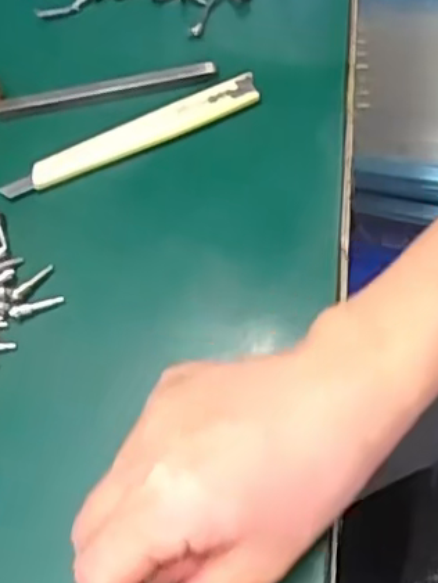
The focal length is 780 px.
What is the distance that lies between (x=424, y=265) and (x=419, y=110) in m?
0.47

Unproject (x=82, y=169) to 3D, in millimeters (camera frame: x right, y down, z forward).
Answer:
(-69, -63, 400)

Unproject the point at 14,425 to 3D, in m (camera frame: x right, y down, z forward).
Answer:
(-0.086, 0.056, 0.342)

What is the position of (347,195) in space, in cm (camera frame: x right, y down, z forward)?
(6.3, -4.7, 37.9)

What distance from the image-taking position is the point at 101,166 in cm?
40.0

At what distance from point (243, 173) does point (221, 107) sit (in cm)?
4.1

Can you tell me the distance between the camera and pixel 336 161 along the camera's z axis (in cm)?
39.9

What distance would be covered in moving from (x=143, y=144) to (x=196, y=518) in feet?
0.70

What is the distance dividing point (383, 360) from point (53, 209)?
190 mm

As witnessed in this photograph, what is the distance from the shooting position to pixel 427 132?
2.416 ft

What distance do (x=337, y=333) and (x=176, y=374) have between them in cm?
6.1

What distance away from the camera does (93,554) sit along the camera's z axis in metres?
0.27

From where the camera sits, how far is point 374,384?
10.88 inches

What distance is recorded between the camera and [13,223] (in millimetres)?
388

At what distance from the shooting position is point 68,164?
0.40 m

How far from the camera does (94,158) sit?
401mm

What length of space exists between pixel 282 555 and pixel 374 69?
1.939ft

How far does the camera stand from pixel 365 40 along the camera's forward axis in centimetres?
77.7
